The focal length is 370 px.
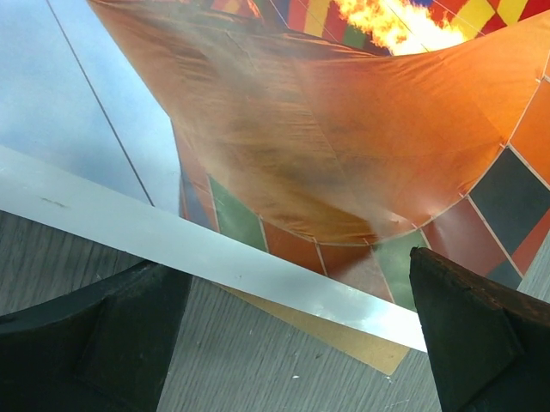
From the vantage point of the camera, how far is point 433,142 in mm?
154

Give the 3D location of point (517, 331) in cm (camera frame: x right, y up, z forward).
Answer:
(4.9, -2.5, 7.0)

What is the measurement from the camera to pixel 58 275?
0.14m

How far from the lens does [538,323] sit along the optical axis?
0.07m

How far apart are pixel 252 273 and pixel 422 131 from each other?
0.09m

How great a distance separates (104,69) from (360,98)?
0.09 meters

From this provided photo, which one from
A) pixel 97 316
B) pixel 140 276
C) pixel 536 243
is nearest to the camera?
pixel 97 316

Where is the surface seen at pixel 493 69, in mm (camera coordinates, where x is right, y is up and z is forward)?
(97, 60, 156)

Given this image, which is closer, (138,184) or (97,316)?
(97,316)

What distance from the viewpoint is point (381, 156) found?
5.83 inches

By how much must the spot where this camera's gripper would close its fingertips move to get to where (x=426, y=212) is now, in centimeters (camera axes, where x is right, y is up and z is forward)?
(5.9, 1.6, 1.5)

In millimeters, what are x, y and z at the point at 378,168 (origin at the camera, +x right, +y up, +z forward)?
(43, 15, 149)

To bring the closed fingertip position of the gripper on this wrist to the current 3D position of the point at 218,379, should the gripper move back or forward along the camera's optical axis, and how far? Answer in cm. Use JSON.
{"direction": "forward", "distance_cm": 2.4}

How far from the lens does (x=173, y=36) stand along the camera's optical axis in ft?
0.39

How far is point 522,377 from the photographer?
6.8 centimetres

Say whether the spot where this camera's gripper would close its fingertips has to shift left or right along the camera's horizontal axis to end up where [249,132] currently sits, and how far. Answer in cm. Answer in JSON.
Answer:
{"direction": "left", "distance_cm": 1.9}

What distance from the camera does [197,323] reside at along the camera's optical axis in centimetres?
16.3

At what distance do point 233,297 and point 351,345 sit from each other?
0.07 meters

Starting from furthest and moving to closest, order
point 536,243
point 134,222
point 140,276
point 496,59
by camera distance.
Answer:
point 536,243, point 496,59, point 134,222, point 140,276

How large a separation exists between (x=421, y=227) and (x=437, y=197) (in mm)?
15

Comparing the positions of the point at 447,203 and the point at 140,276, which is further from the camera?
the point at 447,203

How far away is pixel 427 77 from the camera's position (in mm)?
145

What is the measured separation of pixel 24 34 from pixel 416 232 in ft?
0.52

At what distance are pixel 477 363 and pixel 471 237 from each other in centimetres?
10.5

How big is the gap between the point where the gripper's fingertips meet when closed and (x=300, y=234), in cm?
0.7

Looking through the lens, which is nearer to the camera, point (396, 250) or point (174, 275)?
point (174, 275)

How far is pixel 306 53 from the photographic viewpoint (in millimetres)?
130
